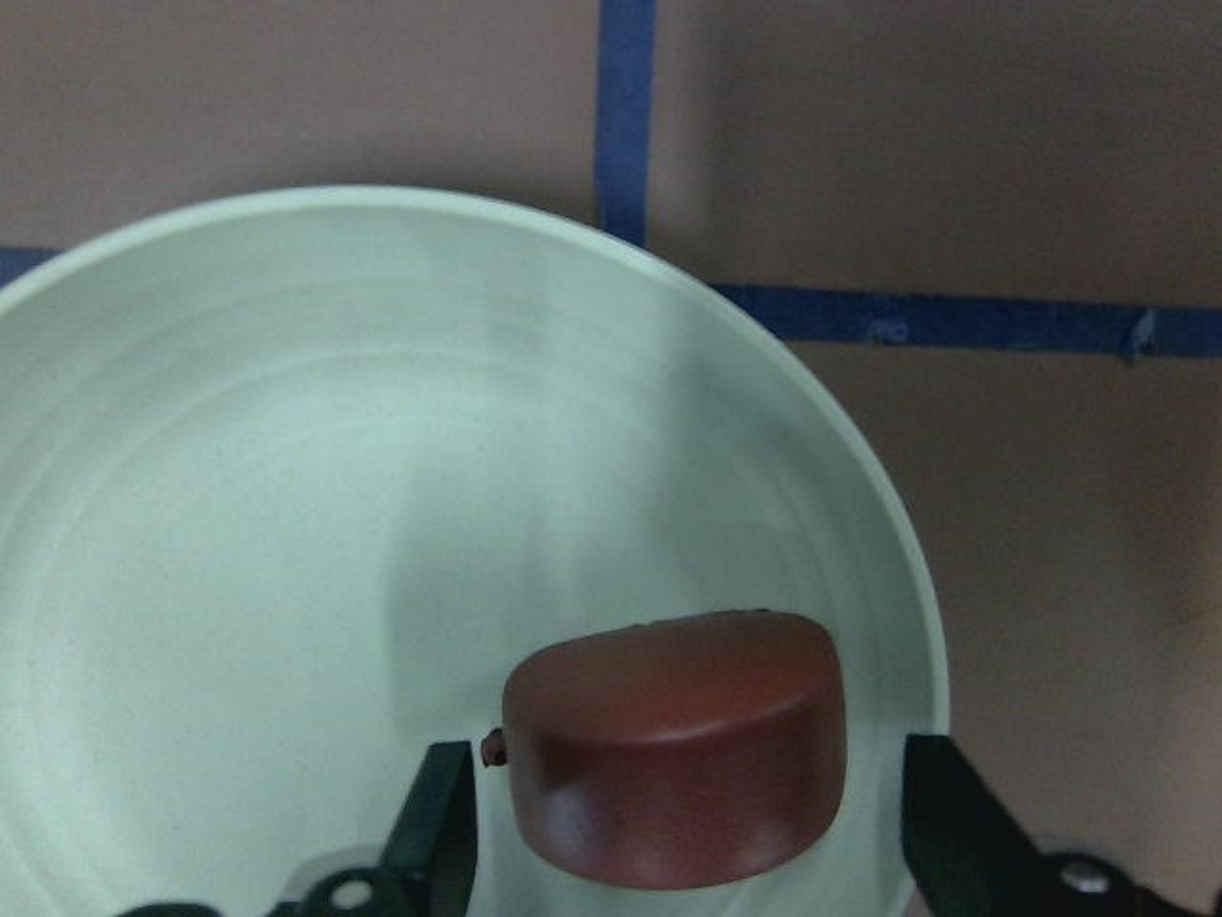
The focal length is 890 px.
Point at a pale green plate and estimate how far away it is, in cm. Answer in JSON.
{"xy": [285, 478], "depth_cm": 16.0}
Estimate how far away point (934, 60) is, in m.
0.16
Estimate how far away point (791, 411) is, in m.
0.15
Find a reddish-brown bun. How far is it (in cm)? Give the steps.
Location: (678, 747)
Edges: (512, 783), (844, 727)
Size in the image = sqrt((844 - 512)^2 + (783 - 727)^2) = 337 px
True size: about 5.8 cm
Distance from the camera = focal length * true size / size in the image = 890 * 5.8 / 337 = 15.3 cm
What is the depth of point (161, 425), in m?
0.15
